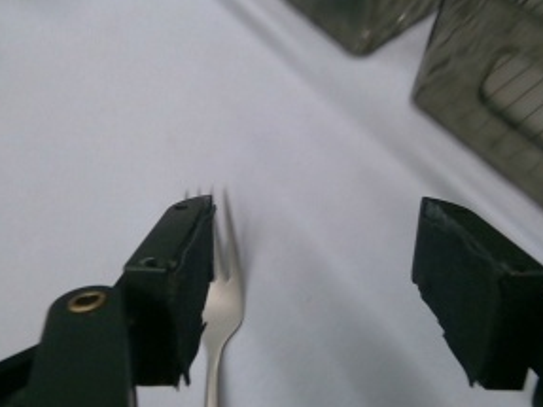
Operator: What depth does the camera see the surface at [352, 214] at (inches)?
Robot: Roughly 7.4 in.
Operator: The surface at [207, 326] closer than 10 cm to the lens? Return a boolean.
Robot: false
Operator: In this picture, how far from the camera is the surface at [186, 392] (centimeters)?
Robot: Around 16.1 cm.
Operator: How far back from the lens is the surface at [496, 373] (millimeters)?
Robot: Roughly 73 mm.
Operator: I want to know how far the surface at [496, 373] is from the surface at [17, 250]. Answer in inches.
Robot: Close to 7.9 in.
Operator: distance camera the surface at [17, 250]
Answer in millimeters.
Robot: That's 193 mm.
